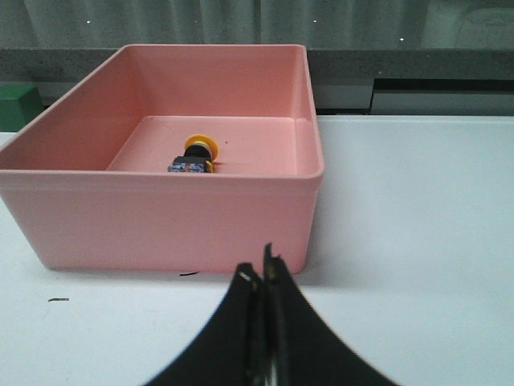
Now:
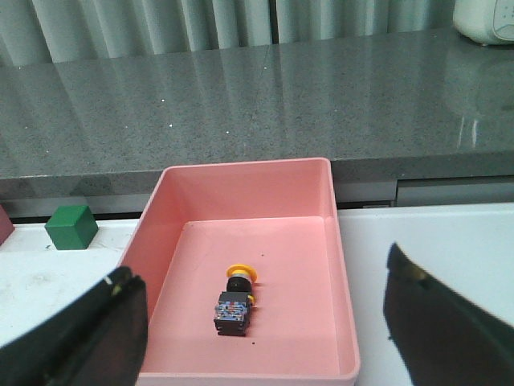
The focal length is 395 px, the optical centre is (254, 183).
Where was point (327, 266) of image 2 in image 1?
[294, 152]
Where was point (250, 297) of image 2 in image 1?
[208, 162]
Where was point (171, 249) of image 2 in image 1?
[125, 131]
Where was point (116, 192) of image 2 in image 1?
[69, 75]
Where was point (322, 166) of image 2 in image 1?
[297, 54]
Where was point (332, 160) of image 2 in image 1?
[308, 49]
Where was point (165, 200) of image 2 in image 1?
[121, 74]
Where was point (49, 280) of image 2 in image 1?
out of view
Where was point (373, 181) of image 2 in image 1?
[349, 81]
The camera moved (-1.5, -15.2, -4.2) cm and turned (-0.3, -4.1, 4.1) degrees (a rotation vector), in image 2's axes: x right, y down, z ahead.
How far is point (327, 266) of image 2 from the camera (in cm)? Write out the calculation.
Match in image 1: (294, 152)
Lens distortion: small
Corrected for the turn = (294, 152) rotated by (0.3, 4.1, -4.1) degrees = (320, 146)
Shift in y = 146 - 266 = -120 px
Pixels from centre = 146 - 183 = -37 px
Depth = (focal length * move down - pixels from centre * move ahead) / shift = (395 * (-15.2) - (-37) * (-4.2)) / (-120) = (-6004 - 155.4) / (-120) = -6159.4 / (-120) = 51.3 cm
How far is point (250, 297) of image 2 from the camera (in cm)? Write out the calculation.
Match in image 1: (208, 162)
Lens distortion: small
Corrected for the turn = (208, 162) rotated by (0.3, 4.1, -4.1) degrees = (235, 162)
Shift in y = 162 - 297 = -135 px
Pixels from centre = 162 - 183 = -21 px
Depth = (focal length * move down - pixels from centre * move ahead) / shift = (395 * (-15.2) - (-21) * (-4.2)) / (-135) = (-6004 - 88.2) / (-135) = -6092.2 / (-135) = 45.1 cm
